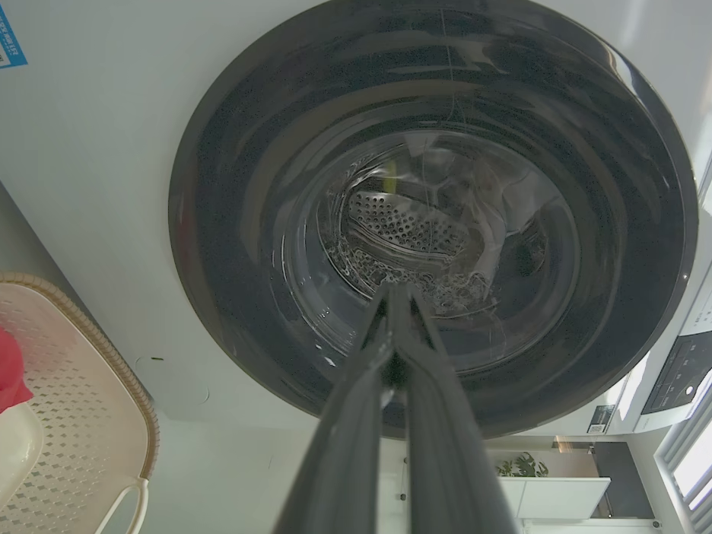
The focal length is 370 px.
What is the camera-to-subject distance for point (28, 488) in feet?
1.299

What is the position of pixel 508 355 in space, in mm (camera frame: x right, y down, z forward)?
(184, 107, 429)

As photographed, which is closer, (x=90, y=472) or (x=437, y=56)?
(x=437, y=56)

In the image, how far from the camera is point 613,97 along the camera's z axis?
0.859 ft

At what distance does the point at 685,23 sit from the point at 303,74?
11.33 inches

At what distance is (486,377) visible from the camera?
44.0 centimetres

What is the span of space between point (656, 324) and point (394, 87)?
338 mm

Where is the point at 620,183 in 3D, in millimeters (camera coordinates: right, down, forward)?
(225, -72, 295)

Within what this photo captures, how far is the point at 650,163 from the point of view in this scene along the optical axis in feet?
0.914

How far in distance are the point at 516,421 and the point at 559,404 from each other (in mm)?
58

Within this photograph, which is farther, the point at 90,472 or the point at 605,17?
the point at 90,472

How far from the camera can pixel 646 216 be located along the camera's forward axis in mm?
300

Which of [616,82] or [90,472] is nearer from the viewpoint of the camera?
[616,82]

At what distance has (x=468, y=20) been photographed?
0.257 m

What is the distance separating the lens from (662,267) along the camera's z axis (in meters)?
0.314

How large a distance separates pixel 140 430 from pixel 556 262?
51.3 cm

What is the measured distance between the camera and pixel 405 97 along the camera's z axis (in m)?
0.301
